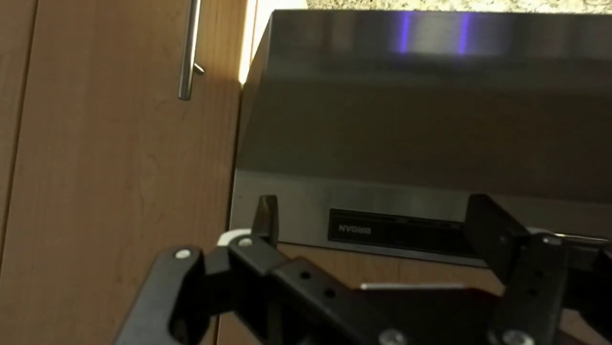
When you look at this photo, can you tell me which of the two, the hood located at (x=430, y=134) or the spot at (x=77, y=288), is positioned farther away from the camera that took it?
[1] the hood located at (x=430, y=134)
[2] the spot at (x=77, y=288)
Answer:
2
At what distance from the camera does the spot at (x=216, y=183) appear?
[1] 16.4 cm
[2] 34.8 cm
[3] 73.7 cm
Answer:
2
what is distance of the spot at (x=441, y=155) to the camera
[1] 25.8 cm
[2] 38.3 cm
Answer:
1
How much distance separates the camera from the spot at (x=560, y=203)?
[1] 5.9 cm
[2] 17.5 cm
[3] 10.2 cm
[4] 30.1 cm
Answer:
4
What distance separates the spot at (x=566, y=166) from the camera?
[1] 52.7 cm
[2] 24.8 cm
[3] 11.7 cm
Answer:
2
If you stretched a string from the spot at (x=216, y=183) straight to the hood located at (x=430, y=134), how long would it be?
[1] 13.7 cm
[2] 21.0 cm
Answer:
2
